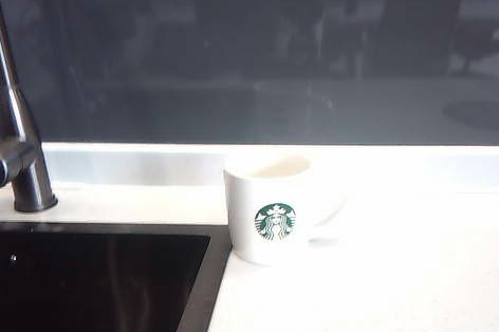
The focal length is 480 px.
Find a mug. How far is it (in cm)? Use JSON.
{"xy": [272, 190], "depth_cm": 42.3}
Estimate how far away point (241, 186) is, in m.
0.43
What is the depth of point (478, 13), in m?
0.54
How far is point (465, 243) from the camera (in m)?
0.49
